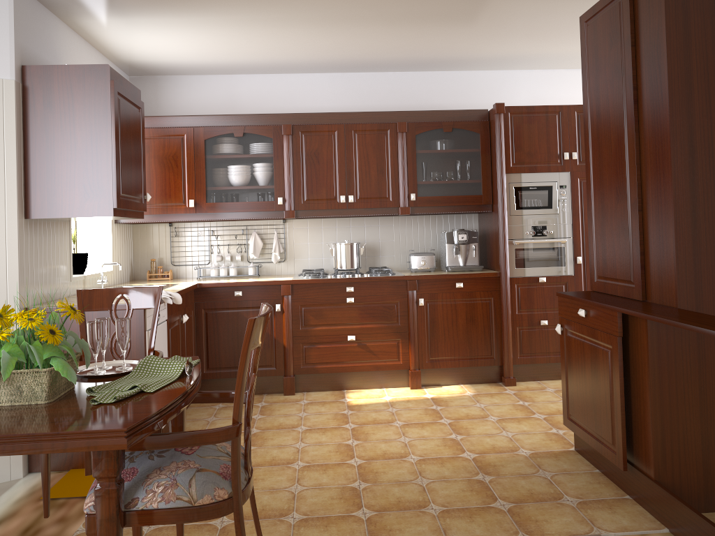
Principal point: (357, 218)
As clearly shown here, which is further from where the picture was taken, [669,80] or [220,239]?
[220,239]

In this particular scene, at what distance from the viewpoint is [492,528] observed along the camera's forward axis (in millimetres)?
2326

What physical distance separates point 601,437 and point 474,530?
0.76 metres

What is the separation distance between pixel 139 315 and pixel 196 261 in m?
1.81

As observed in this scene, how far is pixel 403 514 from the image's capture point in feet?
8.09

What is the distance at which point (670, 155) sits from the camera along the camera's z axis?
7.95 feet

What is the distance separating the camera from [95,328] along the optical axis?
174 cm

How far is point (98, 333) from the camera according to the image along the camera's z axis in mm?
1747

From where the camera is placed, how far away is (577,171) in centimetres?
456

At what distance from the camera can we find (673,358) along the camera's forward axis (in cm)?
240

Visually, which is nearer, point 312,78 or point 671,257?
point 671,257

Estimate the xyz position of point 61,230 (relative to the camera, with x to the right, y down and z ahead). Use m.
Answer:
(-1.70, 0.07, 3.55)

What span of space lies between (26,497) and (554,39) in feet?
13.5

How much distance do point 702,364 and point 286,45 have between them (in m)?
3.15

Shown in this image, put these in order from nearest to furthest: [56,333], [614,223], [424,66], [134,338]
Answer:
[56,333] < [614,223] < [134,338] < [424,66]

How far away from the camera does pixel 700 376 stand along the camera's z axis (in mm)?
2407

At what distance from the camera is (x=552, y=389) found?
169 inches

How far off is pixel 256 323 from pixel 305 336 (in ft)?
9.81

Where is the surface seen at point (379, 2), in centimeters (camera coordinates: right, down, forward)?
(13, -124, 353)

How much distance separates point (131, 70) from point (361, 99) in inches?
71.1

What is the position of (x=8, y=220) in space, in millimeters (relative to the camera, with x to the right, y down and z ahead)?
(-1703, 11, 3008)

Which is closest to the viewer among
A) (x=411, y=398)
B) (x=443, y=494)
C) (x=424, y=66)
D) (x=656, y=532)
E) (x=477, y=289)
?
(x=656, y=532)

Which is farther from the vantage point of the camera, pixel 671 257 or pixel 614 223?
pixel 614 223
